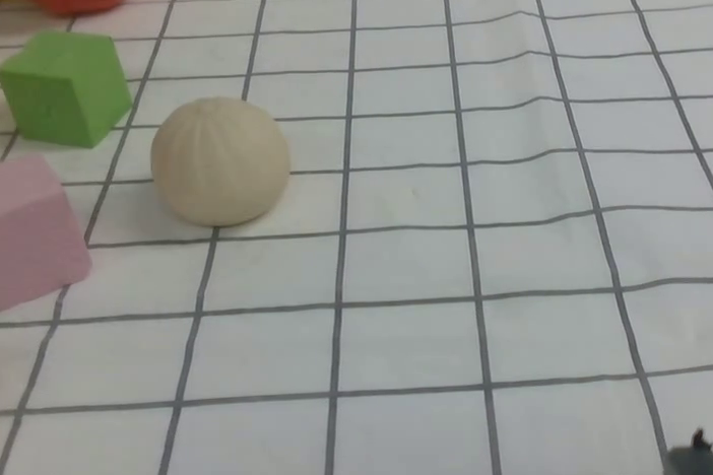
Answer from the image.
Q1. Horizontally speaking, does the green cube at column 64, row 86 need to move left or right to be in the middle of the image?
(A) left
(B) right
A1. B

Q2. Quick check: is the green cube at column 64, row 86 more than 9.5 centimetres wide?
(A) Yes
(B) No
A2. B

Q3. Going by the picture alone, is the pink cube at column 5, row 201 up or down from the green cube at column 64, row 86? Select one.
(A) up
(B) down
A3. B

